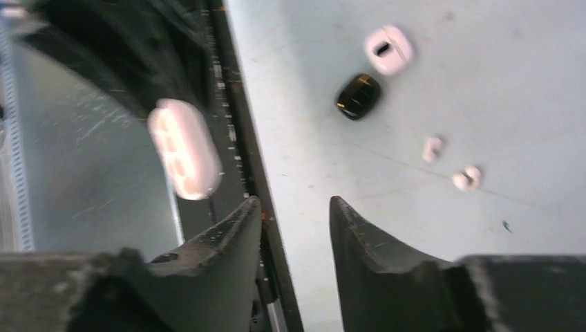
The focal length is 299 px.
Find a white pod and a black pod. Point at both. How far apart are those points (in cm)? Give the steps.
White pod: at (389, 49), depth ≈ 33.5 cm
Black pod: at (357, 95), depth ≈ 34.4 cm
Gap across the image ≈ 6.0 cm
Depth gap = 34.4 - 33.5 = 0.9 cm
Total distance = sqrt(gap across the image^2 + depth gap^2) = sqrt(6.0^2 + 0.9^2) = 6.1 cm
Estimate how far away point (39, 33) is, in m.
0.158
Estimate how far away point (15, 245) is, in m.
0.576
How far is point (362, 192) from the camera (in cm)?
35.8
